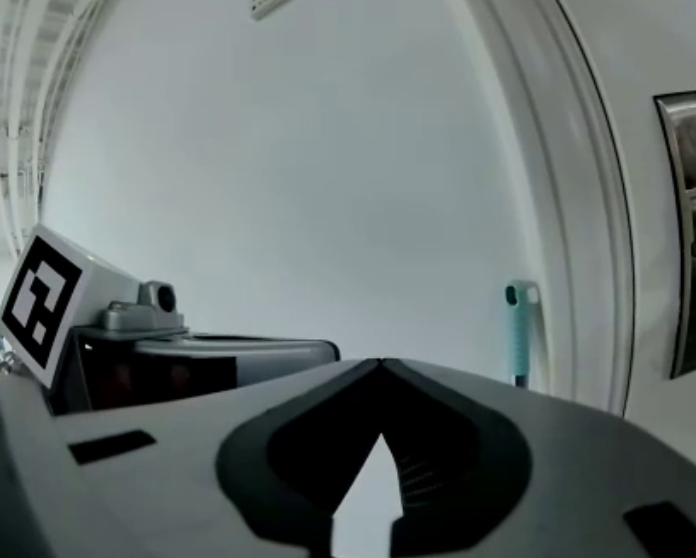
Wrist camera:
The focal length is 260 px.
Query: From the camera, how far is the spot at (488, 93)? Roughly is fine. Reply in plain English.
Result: The z-distance from the camera to the spot at (488, 93) is 19 cm.
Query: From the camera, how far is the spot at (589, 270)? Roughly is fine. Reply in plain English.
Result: The z-distance from the camera to the spot at (589, 270) is 19 cm.
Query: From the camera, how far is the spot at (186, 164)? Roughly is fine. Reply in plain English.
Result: The z-distance from the camera to the spot at (186, 164) is 43 cm.
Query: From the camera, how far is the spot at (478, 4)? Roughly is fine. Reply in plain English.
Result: The z-distance from the camera to the spot at (478, 4) is 14 cm.
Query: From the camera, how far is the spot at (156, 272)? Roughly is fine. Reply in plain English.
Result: The z-distance from the camera to the spot at (156, 272) is 60 cm.
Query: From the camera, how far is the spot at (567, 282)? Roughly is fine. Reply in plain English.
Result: The z-distance from the camera to the spot at (567, 282) is 20 cm.
